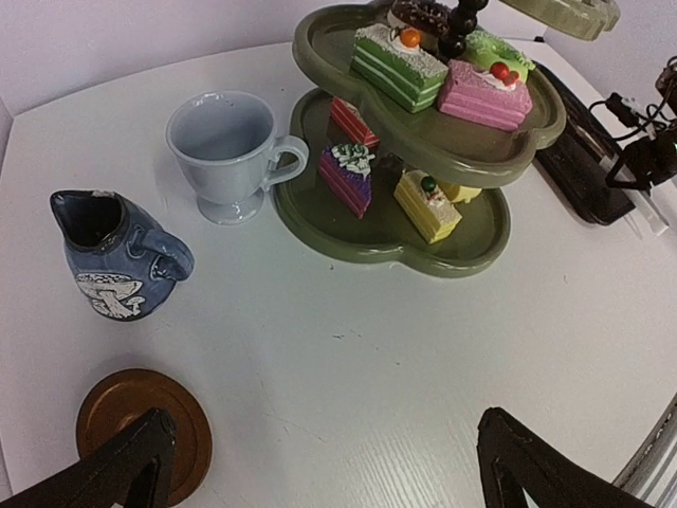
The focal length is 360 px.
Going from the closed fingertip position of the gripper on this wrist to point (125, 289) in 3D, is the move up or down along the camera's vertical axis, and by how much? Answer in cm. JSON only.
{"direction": "up", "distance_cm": 2.3}

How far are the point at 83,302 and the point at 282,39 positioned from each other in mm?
467

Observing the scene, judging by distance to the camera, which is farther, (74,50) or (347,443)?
(74,50)

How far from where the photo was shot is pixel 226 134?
29.7 cm

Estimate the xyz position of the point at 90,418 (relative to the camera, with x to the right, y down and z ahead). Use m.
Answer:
(-0.181, 0.130, 0.213)

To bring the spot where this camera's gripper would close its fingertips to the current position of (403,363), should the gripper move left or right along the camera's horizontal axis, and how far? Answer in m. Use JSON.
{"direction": "right", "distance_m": 0.062}

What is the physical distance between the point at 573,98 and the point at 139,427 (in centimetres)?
74.8

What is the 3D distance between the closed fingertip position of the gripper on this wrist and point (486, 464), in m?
0.048

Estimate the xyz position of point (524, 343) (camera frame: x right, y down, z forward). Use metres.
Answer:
(0.187, 0.091, 0.302)

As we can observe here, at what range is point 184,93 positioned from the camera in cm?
40.5

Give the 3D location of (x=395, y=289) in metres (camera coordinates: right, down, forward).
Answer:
(0.059, 0.036, 0.313)

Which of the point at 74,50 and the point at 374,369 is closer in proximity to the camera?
the point at 374,369

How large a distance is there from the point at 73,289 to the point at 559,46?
1.081 m

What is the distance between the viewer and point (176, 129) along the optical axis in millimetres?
251

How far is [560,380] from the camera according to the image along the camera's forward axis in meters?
0.287

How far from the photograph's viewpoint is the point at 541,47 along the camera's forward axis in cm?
67.0

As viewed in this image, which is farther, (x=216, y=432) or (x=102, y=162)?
(x=102, y=162)

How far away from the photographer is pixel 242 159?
0.243 m

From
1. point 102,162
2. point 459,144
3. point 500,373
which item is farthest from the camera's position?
point 102,162

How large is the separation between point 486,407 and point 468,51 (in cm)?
29.6

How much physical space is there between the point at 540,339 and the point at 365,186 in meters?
0.228

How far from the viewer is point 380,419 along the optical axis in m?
0.257

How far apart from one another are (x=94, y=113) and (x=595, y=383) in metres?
0.664

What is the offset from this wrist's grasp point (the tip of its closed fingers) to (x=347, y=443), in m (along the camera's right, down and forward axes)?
(0.015, 0.094, 0.151)

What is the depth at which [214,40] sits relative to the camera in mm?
454

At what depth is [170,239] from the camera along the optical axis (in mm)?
222

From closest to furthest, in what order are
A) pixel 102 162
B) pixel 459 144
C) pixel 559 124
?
pixel 459 144 → pixel 559 124 → pixel 102 162
